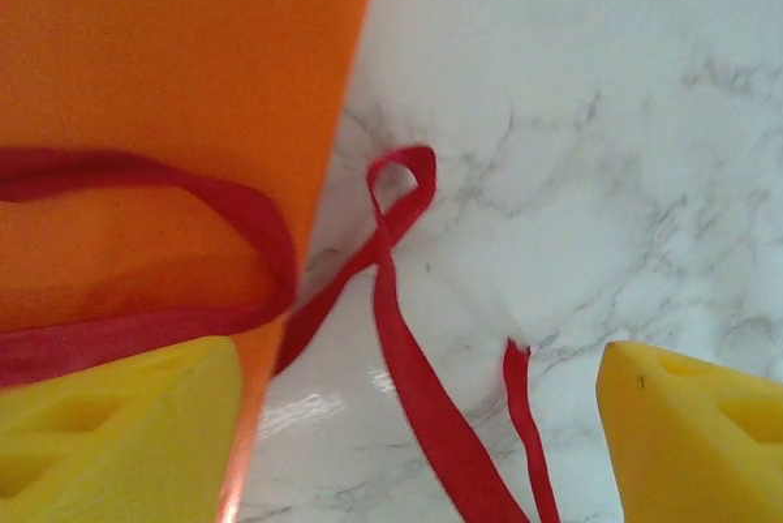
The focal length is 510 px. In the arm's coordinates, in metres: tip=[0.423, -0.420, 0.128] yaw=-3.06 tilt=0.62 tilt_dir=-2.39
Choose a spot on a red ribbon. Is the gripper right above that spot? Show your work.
Red ribbon: pixel (35, 354)
Going straight down, the gripper lands at: (306, 273)
Gap right in the image ≈ -0.069 m
Gap up in the image ≈ -0.011 m
Image right, in the arm's axes = (cos(yaw), sin(yaw)) = (cos(-3.06), sin(-3.06)) = (-0.997, -0.082)
Image up, in the arm's axes = (-sin(yaw), cos(yaw)) = (0.082, -0.997)
Move = gap right × image right + gap up × image up = -0.069 × (-0.997, -0.082) + (-0.011) × (0.082, -0.997) = (0.068, 0.017) m
Target = tip + move = (0.423, -0.420) + (0.068, 0.017) = (0.491, -0.403) m
Length of the move = √(0.068² + 0.017²) = 0.070 m
Lined up (within 0.02 m)? 0.070 ≥ 0.02, so no
